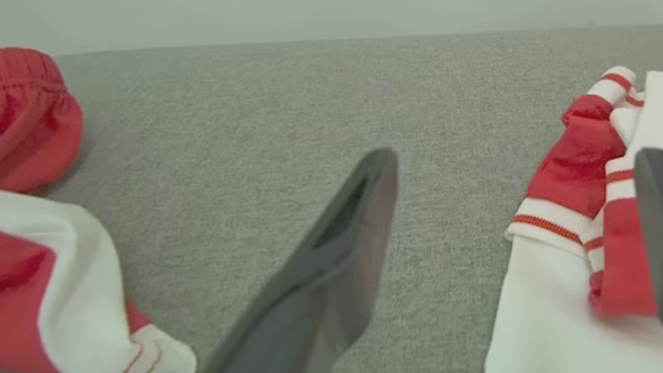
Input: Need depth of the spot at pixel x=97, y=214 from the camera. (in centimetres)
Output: The picture puts the spot at pixel x=97, y=214 at a depth of 25.7 cm.
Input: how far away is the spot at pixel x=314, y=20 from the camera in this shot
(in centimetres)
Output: The distance from the camera to the spot at pixel x=314, y=20 comes out to 52.5 cm.
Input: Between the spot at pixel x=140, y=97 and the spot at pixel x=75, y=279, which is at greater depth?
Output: Of the spot at pixel x=140, y=97 and the spot at pixel x=75, y=279, the more remote from the camera is the spot at pixel x=140, y=97.
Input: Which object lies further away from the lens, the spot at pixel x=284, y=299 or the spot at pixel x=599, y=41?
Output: Between the spot at pixel x=284, y=299 and the spot at pixel x=599, y=41, the more distant from the lens is the spot at pixel x=599, y=41.
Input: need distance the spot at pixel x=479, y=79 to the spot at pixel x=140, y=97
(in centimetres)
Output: The distance separating the spot at pixel x=479, y=79 and the spot at pixel x=140, y=97 is roughly 17.2 cm.
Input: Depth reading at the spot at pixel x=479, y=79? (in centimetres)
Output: From the look of it, the spot at pixel x=479, y=79 is 30.2 cm from the camera.
